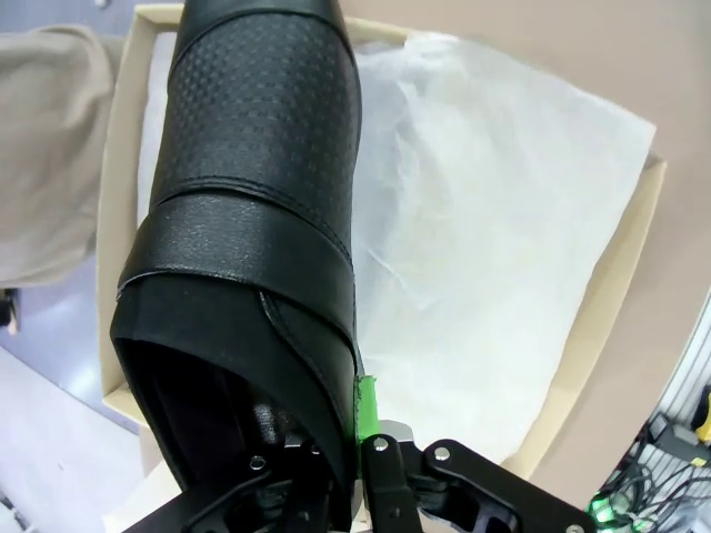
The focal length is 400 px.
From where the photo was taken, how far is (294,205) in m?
0.100

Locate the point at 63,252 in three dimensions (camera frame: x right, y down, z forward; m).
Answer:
(-0.390, -0.031, 0.440)

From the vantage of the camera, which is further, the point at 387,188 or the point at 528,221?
the point at 528,221

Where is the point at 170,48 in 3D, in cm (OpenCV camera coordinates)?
(-13.5, -16.5, 23.9)

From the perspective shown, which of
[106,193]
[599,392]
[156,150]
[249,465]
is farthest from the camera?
[599,392]

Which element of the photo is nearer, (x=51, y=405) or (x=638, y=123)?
(x=638, y=123)

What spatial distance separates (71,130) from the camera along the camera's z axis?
34.8 centimetres

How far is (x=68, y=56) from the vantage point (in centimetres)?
31.7

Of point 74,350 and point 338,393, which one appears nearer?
point 338,393

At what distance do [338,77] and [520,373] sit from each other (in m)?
0.291

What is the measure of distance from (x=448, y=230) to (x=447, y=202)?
0.056ft

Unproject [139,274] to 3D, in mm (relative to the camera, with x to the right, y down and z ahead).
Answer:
(-51, 0, 86)

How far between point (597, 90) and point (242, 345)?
1.164 ft

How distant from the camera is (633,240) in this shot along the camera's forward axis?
0.280m

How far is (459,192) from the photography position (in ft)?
0.736

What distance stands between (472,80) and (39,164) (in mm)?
417

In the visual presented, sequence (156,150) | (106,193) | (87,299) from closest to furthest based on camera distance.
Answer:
(106,193), (156,150), (87,299)

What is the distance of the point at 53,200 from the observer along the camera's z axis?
0.364m

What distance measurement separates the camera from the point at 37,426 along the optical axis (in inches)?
78.64

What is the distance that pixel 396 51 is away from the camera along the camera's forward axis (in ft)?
0.646

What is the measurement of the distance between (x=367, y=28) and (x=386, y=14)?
0.125 meters

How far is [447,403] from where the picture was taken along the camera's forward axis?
0.288 m

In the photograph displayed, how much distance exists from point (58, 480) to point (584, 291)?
11.167 feet
